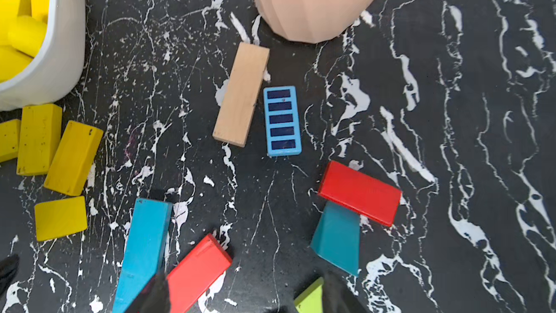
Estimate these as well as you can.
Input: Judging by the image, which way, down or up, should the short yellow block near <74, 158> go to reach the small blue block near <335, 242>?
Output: down
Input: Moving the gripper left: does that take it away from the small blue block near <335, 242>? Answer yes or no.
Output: yes
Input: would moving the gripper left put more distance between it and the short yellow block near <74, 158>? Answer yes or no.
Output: no
